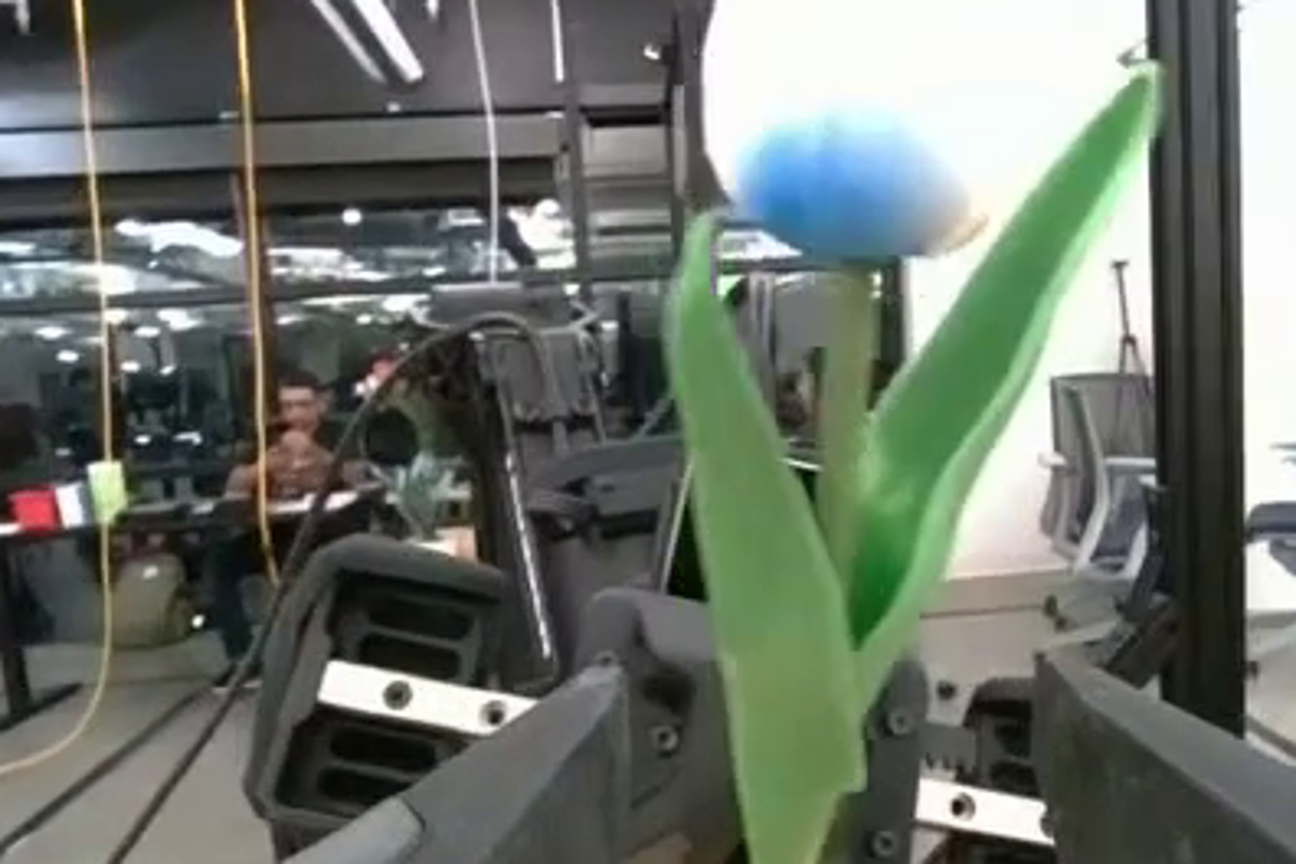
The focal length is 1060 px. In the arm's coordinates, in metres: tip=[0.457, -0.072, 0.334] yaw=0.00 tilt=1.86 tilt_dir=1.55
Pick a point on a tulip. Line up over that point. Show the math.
Tulip: at (816, 171)
Going straight down, the gripper lands at: (840, 711)
Gap right in the picture: about -0.001 m
Gap up in the picture: about -0.016 m (measured in the arm's xy plane; from this camera angle, the point appears above the landing spot)
Picture right, in the arm's axes = (cos(yaw), sin(yaw)) = (cos(0.00), sin(0.00)) = (1.000, 0.000)
Picture up, in the arm's axes = (-sin(yaw), cos(yaw)) = (0.000, 1.000)
Move = gap right * picture right + gap up * picture up = -0.001 * (1.000, 0.000) + (-0.016) * (0.000, 1.000) = (-0.001, -0.016) m
Target = tip + move = (0.457, -0.072) + (-0.001, -0.016) = (0.456, -0.088) m
Length of the move = sqrt((-0.001)^2 + (-0.016)^2) = 0.016 m
Already lined up (within 0.02 m)? 0.016 < 0.02, so yes
